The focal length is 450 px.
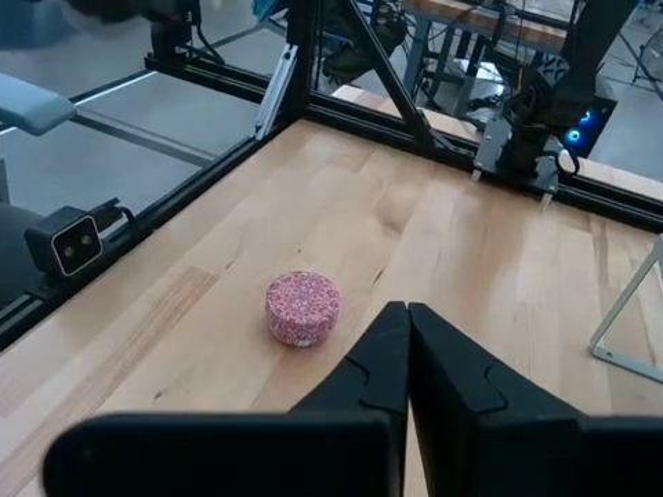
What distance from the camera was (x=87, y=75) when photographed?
2535 mm

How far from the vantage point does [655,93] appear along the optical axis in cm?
387.1

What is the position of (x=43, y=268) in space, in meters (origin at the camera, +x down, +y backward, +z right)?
(0.017, -0.395, -0.241)

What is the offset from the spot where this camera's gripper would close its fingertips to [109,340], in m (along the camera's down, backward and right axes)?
(0.056, -0.267, -0.197)

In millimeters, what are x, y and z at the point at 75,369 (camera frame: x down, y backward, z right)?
(91, -352, -192)

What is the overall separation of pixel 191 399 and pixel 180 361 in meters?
0.037

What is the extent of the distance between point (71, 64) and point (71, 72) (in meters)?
0.133

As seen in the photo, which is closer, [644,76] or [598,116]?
[598,116]

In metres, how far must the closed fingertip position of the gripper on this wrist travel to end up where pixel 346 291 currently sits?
0.341

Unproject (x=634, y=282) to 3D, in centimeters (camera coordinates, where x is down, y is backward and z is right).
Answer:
(3.0, -37.3, 26.9)

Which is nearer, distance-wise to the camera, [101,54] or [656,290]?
[656,290]

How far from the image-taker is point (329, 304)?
0.381 meters

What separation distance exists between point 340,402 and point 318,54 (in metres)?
0.704

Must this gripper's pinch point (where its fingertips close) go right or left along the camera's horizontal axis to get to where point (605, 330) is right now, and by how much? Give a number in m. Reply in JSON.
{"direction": "right", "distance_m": 0.244}

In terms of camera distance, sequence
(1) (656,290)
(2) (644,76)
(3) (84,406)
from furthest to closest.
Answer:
(2) (644,76) > (1) (656,290) > (3) (84,406)

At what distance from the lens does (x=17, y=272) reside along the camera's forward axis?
0.542 m

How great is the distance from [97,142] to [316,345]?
78.94 inches

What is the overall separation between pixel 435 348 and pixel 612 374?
16.73 inches

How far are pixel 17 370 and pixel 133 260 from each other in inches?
5.25

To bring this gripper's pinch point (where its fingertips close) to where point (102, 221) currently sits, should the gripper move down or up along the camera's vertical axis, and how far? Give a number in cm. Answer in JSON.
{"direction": "up", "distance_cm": 4.3}

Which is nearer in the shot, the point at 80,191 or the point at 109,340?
the point at 109,340

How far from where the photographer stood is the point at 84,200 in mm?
1720

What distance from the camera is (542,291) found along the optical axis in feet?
1.587

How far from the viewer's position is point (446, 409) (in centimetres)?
6.9

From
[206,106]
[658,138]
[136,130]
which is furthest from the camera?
[658,138]

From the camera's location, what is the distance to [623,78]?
4.001 metres

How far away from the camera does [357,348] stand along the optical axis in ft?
0.257
